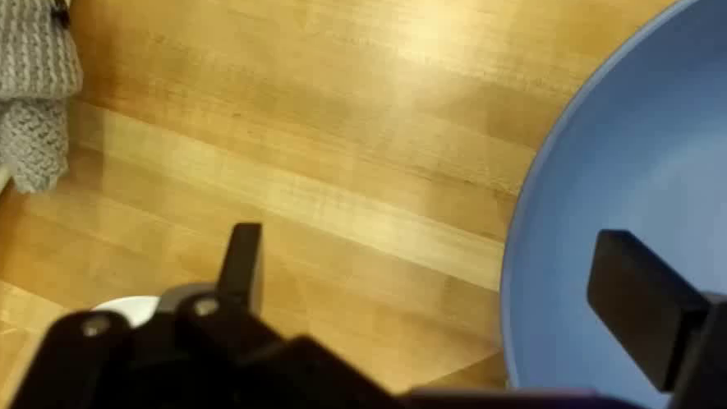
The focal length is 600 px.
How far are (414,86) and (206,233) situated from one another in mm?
147

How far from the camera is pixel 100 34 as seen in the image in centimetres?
34.2

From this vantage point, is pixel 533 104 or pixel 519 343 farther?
pixel 533 104

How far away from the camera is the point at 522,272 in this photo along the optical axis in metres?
0.261

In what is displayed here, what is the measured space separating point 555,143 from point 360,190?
0.130 metres

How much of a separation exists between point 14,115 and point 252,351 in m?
0.262

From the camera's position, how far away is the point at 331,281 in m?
0.344

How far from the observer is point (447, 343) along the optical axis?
1.116 feet

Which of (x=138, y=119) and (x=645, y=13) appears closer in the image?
(x=645, y=13)

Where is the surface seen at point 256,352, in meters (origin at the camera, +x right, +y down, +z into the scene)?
(-0.017, 0.023, 0.094)

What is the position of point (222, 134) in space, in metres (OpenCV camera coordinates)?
(-0.081, -0.040, 0.340)

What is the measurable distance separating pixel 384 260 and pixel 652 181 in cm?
14.0

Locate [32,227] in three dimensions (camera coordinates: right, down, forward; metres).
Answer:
(-0.210, 0.015, 0.369)

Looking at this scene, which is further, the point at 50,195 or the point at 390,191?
the point at 50,195

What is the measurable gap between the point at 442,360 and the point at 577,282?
0.085 metres

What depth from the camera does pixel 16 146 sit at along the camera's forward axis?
29.8 centimetres

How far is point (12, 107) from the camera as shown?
29.1 cm

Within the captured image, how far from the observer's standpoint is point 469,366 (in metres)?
0.342

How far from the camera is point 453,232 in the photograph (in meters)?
0.328

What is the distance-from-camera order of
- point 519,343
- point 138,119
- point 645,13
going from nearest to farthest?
point 519,343 → point 645,13 → point 138,119

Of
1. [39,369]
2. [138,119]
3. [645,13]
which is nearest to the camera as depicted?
[39,369]

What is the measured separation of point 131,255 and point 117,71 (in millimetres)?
111

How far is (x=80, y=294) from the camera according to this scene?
0.372m
